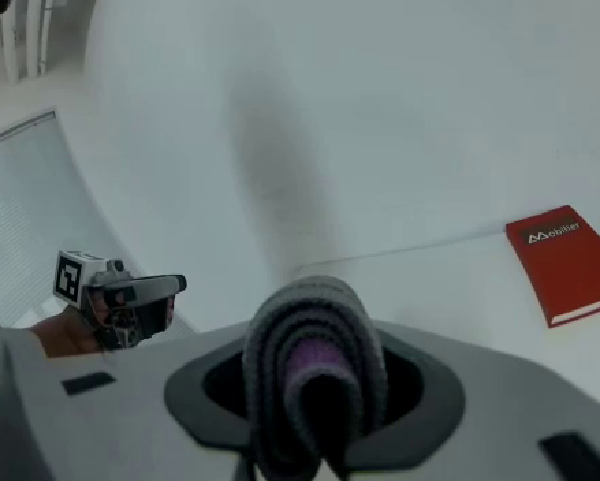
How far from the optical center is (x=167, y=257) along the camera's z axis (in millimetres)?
1158

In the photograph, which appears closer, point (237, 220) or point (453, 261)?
point (453, 261)

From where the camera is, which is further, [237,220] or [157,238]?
[157,238]

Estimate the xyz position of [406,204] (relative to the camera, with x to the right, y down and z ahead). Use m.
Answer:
(0.257, -0.084, 0.452)

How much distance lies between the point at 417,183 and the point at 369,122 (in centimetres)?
17.6

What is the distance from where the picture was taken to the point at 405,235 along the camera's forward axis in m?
0.503

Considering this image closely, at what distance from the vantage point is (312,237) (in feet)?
2.163

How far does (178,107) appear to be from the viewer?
0.597m

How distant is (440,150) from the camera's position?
343 millimetres

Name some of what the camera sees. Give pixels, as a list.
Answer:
- rolled grey cloth [315, 362]

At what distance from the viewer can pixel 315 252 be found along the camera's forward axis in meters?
0.694

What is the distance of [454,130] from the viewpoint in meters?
0.306

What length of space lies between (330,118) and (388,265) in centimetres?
40.2

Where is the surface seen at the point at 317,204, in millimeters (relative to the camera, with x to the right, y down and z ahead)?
(50, -103, 578)

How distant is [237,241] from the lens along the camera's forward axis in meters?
0.868

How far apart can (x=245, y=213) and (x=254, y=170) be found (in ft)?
0.630

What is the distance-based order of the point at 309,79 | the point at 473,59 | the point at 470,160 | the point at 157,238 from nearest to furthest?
the point at 473,59 < the point at 470,160 < the point at 309,79 < the point at 157,238

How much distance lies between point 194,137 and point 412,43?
0.709 m
